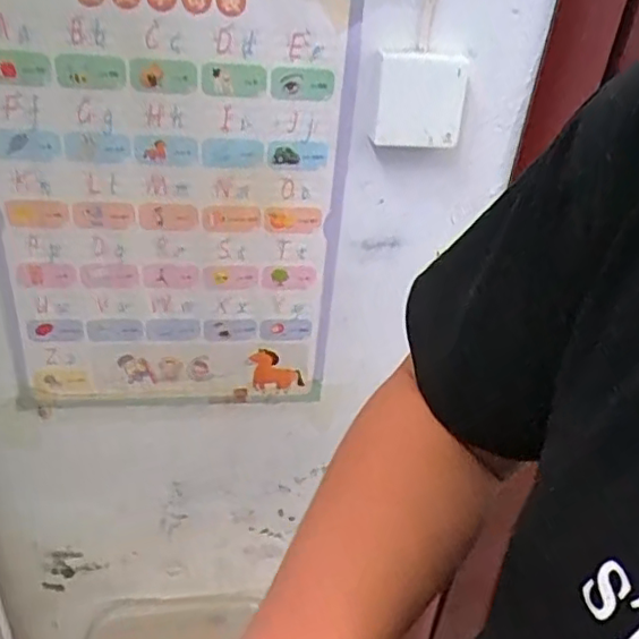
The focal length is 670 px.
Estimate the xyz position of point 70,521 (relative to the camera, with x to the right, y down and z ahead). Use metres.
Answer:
(-0.341, 0.277, 0.917)

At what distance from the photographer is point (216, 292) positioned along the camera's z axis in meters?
0.765

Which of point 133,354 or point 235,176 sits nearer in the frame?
point 235,176

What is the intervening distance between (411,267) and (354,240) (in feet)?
0.282

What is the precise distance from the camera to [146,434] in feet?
2.771

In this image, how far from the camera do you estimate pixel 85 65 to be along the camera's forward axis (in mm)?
612

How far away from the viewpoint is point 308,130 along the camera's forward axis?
2.248 feet

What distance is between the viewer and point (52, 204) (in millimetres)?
674

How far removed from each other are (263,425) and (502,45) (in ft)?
1.717

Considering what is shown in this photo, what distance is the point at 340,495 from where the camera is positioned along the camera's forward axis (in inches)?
14.85

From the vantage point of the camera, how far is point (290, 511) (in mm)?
978

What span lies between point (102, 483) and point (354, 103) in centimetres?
57.5

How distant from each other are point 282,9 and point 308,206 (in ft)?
0.642

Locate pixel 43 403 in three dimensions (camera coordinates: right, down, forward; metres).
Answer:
(-0.328, 0.100, 0.795)

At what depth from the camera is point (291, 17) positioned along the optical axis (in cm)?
63.4

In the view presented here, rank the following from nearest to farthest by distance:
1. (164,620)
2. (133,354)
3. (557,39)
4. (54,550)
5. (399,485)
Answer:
(399,485)
(557,39)
(133,354)
(54,550)
(164,620)

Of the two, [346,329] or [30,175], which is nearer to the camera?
[30,175]

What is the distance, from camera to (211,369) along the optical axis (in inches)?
32.20

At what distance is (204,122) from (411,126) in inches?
8.01

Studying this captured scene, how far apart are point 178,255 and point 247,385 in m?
0.198

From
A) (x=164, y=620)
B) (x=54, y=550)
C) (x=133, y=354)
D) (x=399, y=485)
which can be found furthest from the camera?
(x=164, y=620)

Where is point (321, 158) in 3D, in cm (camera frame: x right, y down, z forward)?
(0.2, -16.8, 69.6)

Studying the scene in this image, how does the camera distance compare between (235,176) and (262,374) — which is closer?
(235,176)
